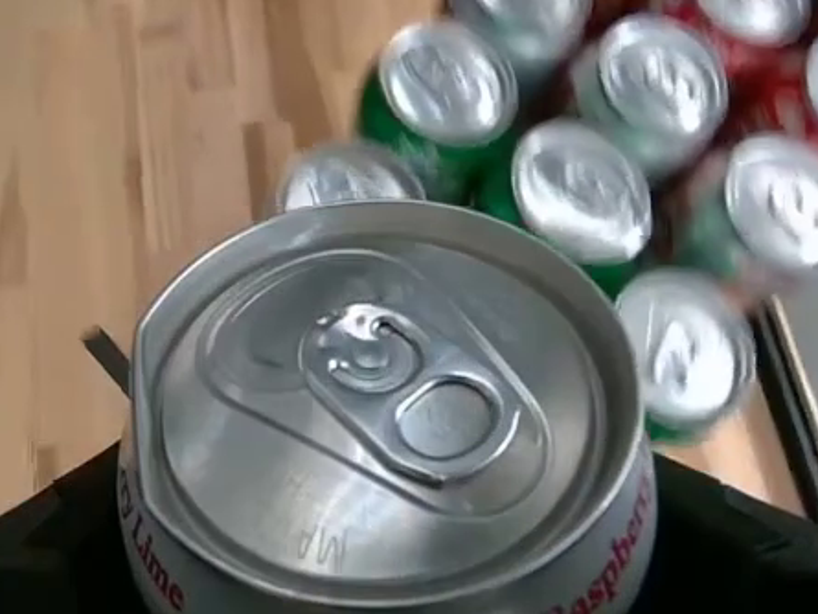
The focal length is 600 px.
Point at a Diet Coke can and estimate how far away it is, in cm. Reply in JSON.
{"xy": [388, 488], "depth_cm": 6.2}
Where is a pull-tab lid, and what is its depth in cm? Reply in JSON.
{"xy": [787, 195], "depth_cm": 22.6}
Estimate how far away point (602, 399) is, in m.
0.068
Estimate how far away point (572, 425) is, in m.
0.066
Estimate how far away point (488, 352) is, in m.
0.071
